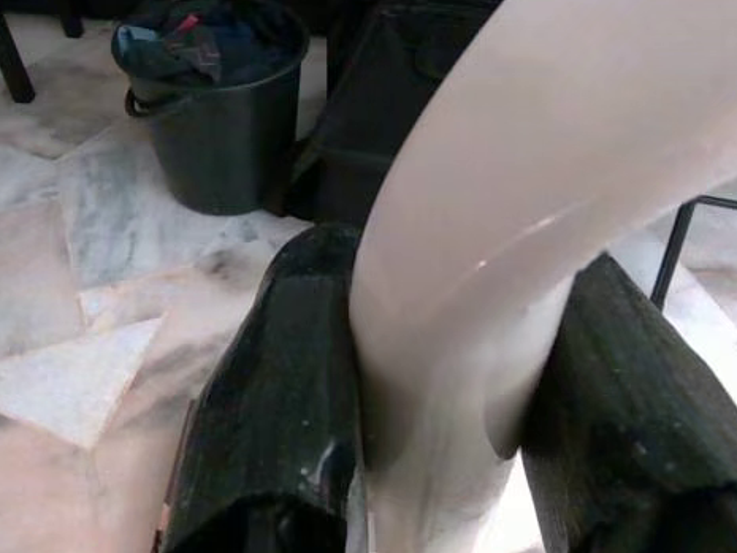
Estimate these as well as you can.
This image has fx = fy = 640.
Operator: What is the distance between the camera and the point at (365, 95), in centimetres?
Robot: 91.9 centimetres
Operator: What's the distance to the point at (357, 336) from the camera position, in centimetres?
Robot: 6.7 centimetres
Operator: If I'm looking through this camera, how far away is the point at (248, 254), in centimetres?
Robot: 103.0 centimetres
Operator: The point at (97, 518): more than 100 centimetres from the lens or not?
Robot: no
